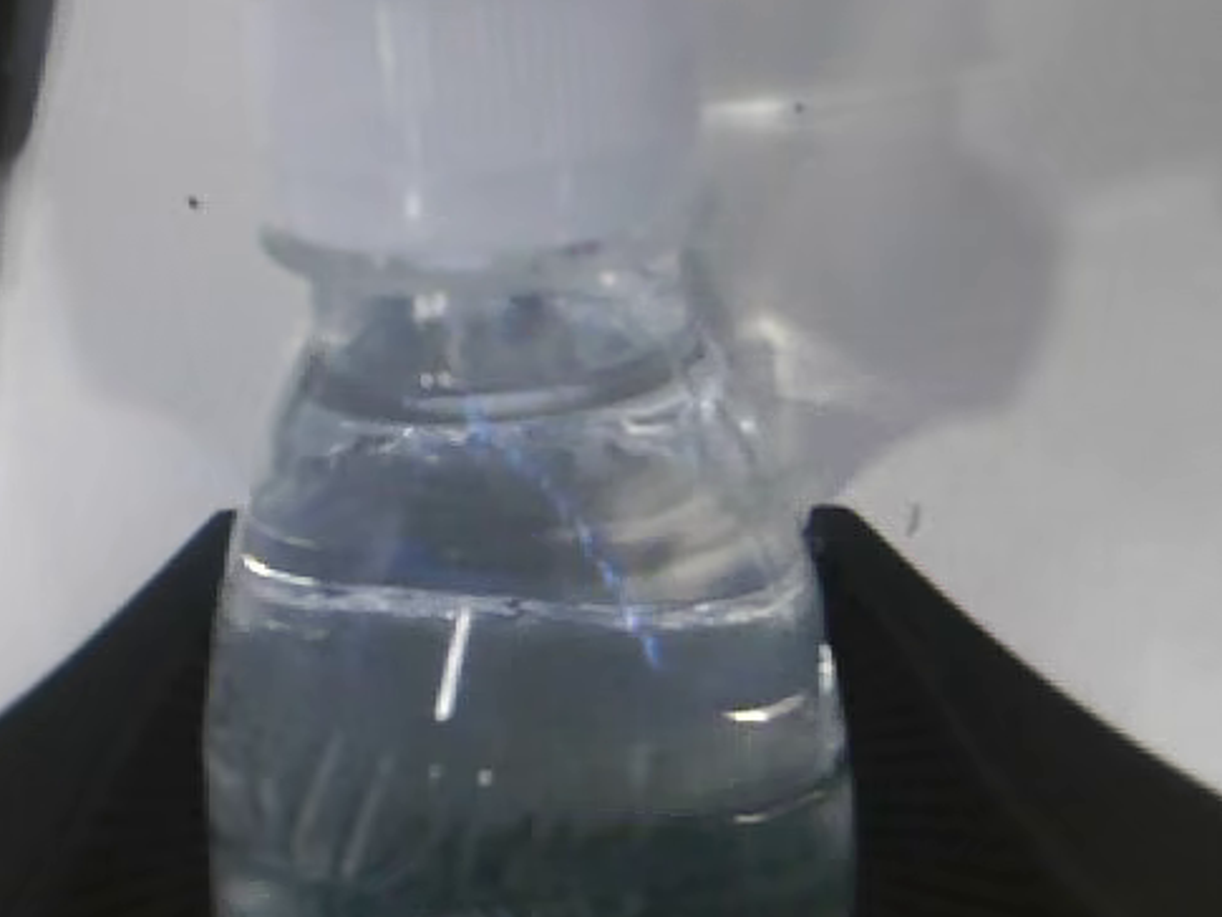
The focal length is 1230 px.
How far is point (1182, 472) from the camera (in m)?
0.132
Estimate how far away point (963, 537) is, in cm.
13.5
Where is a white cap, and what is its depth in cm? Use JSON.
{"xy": [472, 107], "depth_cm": 11.6}
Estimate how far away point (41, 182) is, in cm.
12.4
